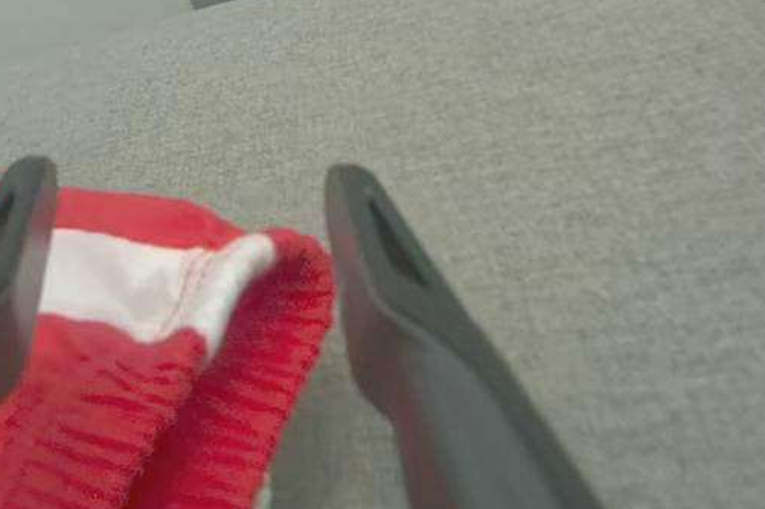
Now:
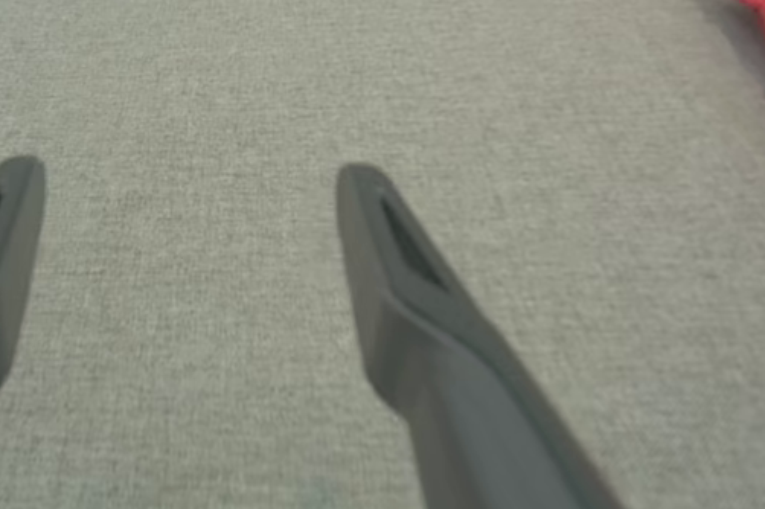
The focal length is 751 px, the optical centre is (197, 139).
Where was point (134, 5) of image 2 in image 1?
[150, 160]
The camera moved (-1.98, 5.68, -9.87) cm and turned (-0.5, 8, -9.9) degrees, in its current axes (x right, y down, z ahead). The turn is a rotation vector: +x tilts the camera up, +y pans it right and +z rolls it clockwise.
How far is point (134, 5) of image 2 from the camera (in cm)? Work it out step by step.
Match in image 1: (150, 160)
Lens distortion: small
Corrected for the turn = (150, 160) rotated by (0.5, -8, 9.9) degrees = (41, 136)
Parallax in y = 136 - 5 = 131 px
Pixels from centre = 136 - 139 = -3 px
Depth = (focal length * move down - pixels from centre * move ahead) / parallax = (751 * 5.68 - (-3) * (-9.87)) / 131 = (4265.68 - 29.61) / 131 = 4236.07 / 131 = 32.3 cm
